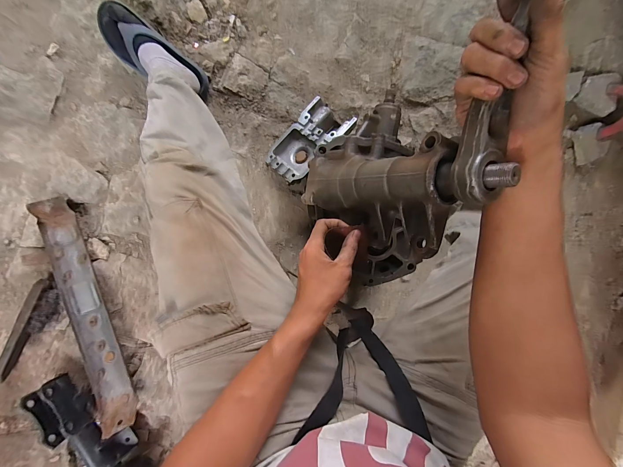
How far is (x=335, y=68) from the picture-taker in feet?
2.460

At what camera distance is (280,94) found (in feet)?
2.367

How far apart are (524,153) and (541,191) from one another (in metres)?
0.036

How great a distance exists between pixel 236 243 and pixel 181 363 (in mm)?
160

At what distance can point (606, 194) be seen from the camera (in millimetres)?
845

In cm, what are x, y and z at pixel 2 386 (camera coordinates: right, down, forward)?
(-71.1, 35.3, 64.7)

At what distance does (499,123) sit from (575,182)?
35.04 inches

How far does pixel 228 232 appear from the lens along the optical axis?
15.36 inches

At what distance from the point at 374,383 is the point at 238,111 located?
2.185 feet

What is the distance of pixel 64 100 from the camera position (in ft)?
2.165

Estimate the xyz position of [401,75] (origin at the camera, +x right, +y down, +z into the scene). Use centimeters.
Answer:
(25.0, -43.9, 78.0)

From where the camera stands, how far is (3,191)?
66.0cm

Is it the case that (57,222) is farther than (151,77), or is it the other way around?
(57,222)

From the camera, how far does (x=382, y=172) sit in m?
0.314

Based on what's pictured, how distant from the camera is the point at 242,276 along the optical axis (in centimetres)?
36.7

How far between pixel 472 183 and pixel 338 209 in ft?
0.703

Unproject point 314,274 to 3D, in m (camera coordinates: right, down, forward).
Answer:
(0.003, 0.048, 0.328)

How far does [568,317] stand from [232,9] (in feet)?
2.941

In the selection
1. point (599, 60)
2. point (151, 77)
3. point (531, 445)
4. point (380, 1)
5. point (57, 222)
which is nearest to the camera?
point (531, 445)

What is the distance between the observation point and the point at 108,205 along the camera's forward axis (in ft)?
2.223

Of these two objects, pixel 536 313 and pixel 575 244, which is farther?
pixel 575 244

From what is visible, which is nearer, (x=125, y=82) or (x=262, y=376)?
(x=262, y=376)

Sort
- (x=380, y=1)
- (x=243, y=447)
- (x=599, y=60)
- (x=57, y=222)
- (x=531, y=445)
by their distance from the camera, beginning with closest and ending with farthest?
(x=531, y=445), (x=243, y=447), (x=57, y=222), (x=380, y=1), (x=599, y=60)
